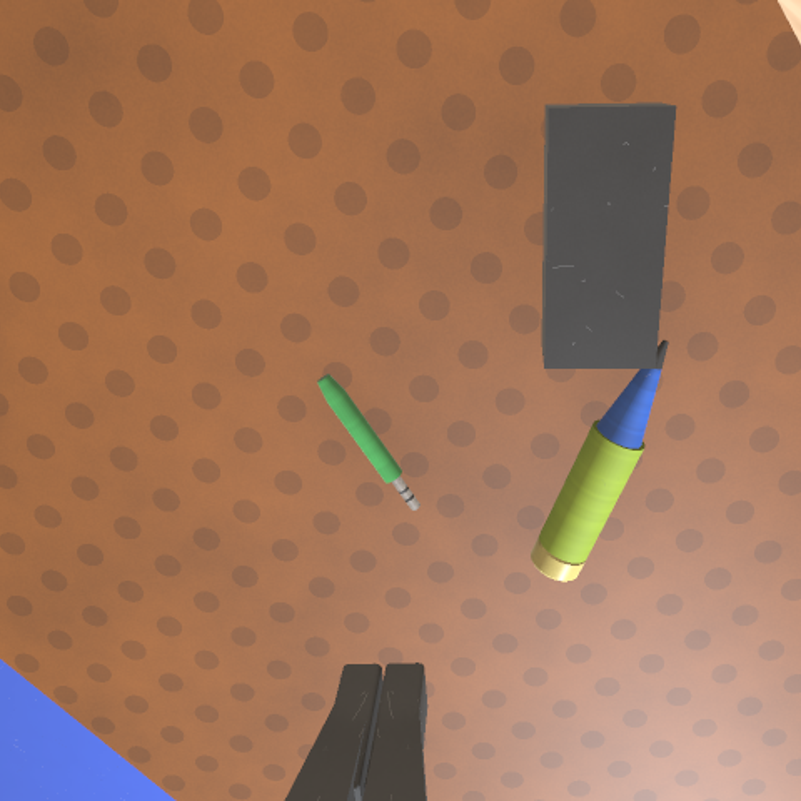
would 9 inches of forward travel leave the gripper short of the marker Nope
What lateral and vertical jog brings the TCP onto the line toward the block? Right 1.9 inches / up 2.5 inches
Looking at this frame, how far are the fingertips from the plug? 4.4 inches
